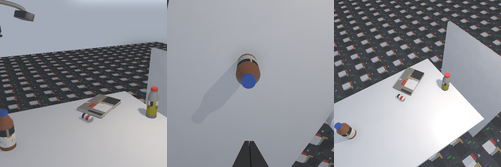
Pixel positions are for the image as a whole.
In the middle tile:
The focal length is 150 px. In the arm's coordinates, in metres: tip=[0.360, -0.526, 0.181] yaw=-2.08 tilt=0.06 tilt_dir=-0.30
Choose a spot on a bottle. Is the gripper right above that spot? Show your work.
Bottle: pixel (247, 71)
Going straight down, the gripper lands at: (246, 77)
Offset right in the picture ≈ 0.004 m
Offset up in the picture ≈ 0.006 m
Picture right, in the arm's axes = (cos(yaw), sin(yaw)) = (cos(-2.08), sin(-2.08)) = (-0.487, -0.873)
Picture up, in the arm's axes = (-sin(yaw), cos(yaw)) = (0.873, -0.487)
Move = offset right * picture right + offset up * picture up = 0.004 * (-0.487, -0.873) + 0.006 * (0.873, -0.487) = (0.003, -0.006) m
Goal = tip + move = (0.360, -0.526) + (0.003, -0.006) = (0.363, -0.532) m
Length of the move = sqrt(0.003^2 + (-0.006)^2) = 0.007 m
Lined up (within 0.02 m)? 0.007 < 0.02, so yes
